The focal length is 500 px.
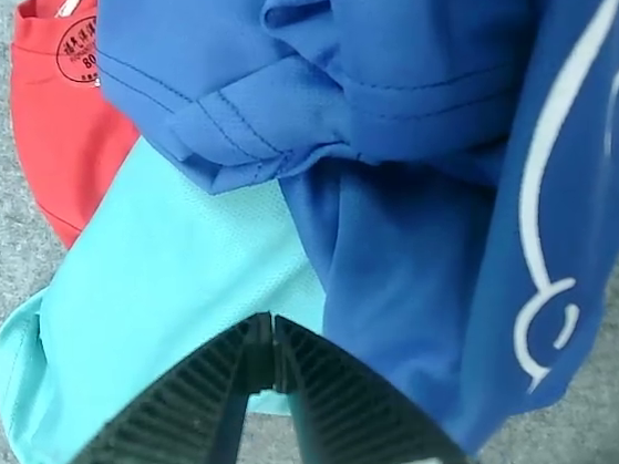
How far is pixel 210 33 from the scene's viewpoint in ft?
0.492

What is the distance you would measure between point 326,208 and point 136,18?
9.3 centimetres

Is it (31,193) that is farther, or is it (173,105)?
(31,193)

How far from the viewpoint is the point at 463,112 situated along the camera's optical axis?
11.3 cm

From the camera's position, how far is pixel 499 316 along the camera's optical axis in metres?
0.110

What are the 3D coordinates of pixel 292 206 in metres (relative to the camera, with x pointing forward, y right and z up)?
(0.151, -0.005, 0.008)

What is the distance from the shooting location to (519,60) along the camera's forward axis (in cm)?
11.4

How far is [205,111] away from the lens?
0.454 ft

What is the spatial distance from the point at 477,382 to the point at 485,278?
2.5 cm

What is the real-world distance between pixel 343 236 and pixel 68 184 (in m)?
0.134

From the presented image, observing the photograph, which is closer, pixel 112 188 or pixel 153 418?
pixel 153 418

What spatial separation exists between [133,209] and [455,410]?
0.133m

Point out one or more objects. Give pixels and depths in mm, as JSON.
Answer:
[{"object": "red shirt", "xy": [60, 141], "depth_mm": 211}, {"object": "blue shirt", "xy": [391, 253], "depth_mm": 142}, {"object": "teal shirt", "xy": [171, 296], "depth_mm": 184}]

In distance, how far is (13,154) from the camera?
23.3 centimetres

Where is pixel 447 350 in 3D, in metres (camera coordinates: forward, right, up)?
(0.138, 0.038, -0.033)

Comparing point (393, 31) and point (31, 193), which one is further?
point (31, 193)

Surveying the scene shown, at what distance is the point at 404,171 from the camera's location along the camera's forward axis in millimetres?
141

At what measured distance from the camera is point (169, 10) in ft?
0.522
